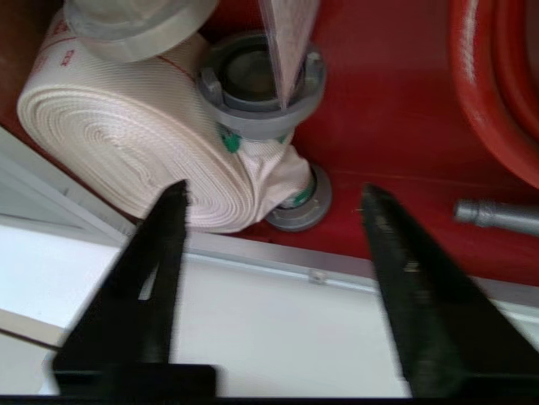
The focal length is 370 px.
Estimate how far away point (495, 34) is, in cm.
19.1
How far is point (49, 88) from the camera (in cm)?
27.3
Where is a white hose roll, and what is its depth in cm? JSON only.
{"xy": [114, 116], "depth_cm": 30.3}
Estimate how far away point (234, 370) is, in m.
0.43
